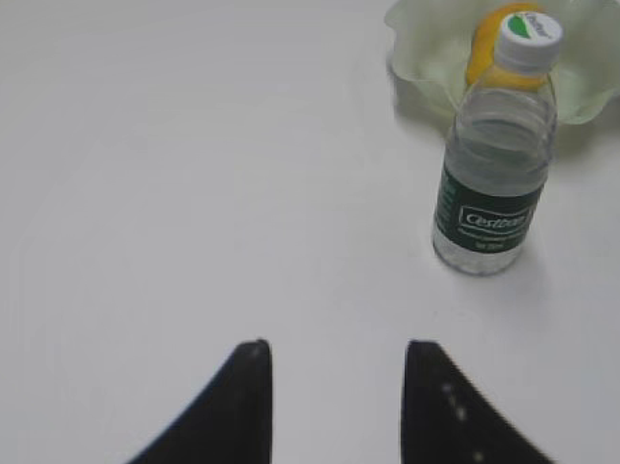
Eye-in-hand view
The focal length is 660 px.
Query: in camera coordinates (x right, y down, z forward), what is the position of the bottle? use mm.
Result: (96, -36, 358)
